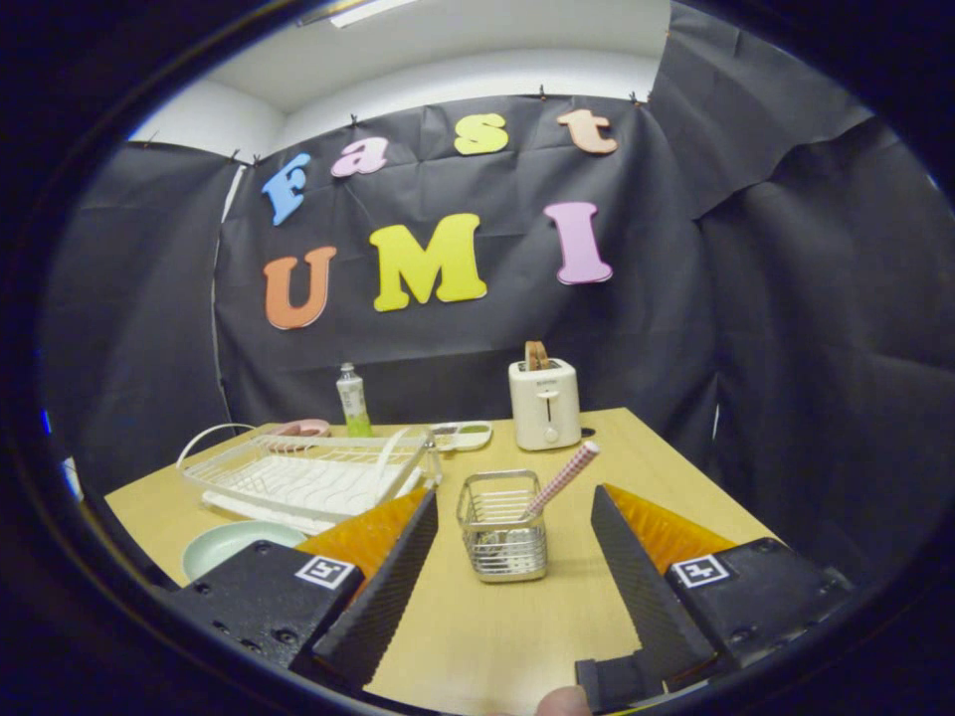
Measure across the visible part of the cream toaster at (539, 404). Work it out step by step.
Real size ≈ 12.3 cm
Edges: (512, 407), (578, 400)
Apparent size = √((578 - 512)² + (407 - 400)²) = 66 px
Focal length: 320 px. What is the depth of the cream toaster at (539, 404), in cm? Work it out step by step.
Depth = focal length · real size / apparent size = 320 · 12.3 / 66 = 59.6 cm
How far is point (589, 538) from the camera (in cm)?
29.2
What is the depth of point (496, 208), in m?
0.890
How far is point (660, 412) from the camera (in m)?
0.882
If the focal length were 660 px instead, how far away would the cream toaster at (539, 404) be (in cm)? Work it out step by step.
Depth = focal length · real size / apparent size = 660 · 12.3 / 66 = 123.0 cm
